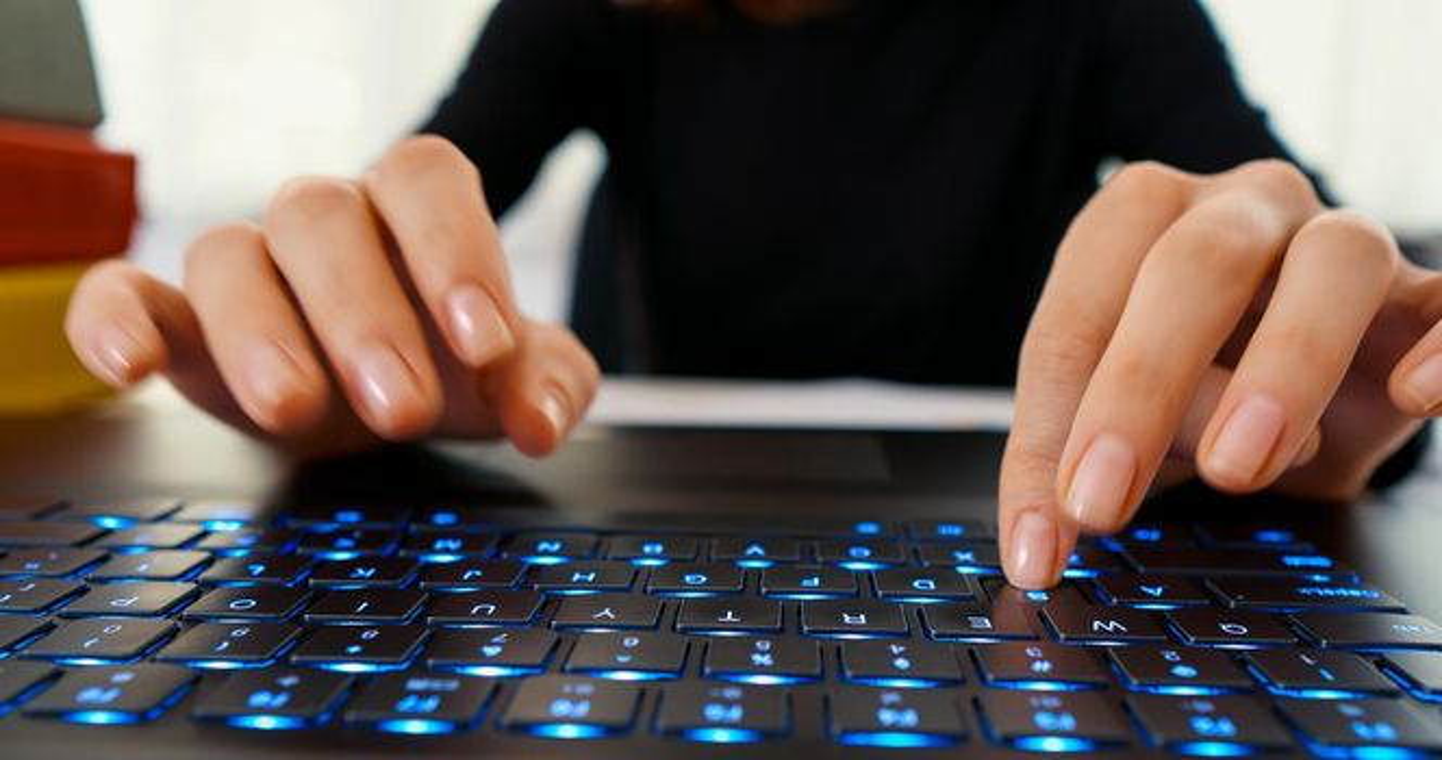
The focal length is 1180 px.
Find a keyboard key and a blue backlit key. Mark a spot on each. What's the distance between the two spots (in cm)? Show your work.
Keyboard key: pixel (1232, 563), depth ≈ 18.8 cm
Blue backlit key: pixel (114, 693), depth ≈ 14.1 cm
Gap in the image plane ≈ 15.4 cm
Depth gap = 18.8 - 14.1 = 4.7 cm
Total distance = √(gap in the image plane² + depth gap²) = √(15.4² + 4.7²) = 16.1 cm
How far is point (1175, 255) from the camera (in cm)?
20.9
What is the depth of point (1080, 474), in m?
0.183
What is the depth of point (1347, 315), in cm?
19.9
